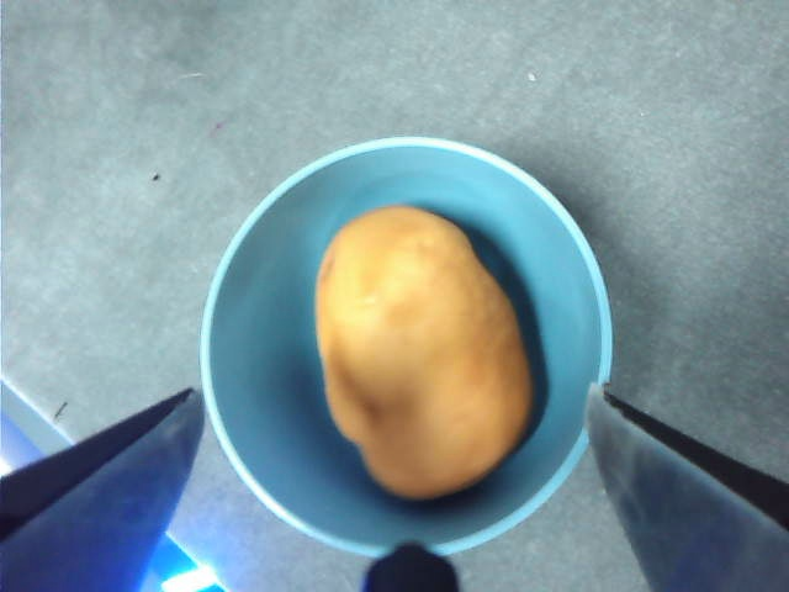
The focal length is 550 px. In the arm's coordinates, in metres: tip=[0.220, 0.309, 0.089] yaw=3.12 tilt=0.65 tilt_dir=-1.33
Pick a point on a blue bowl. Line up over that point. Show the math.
Blue bowl: at (284, 444)
Going straight down, the gripper lands at: (441, 415)
Gap right in the image ≈ -0.046 m
Gap up in the image ≈ -0.011 m
Image right, in the arm's axes = (cos(yaw), sin(yaw)) = (cos(3.12), sin(3.12)) = (-1.000, 0.022)
Image up, in the arm's axes = (-sin(yaw), cos(yaw)) = (-0.022, -1.000)
Move = gap right * image right + gap up * image up = -0.046 * (-1.000, 0.022) + (-0.011) * (-0.022, -1.000) = (0.046, 0.010) m
New position = tip + move = (0.220, 0.309) + (0.046, 0.010) = (0.266, 0.319) m
Length of the move = sqrt(0.046^2 + 0.010^2) = 0.047 m
Lined up to begin with (within 0.02 m)? 0.047 >= 0.02, so no
